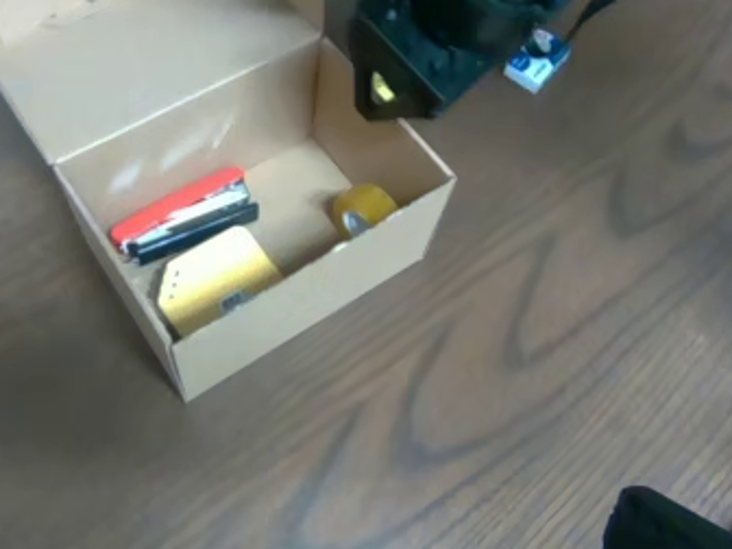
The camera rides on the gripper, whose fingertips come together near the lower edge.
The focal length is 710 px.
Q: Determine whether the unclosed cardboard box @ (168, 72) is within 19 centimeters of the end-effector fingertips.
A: Nope.
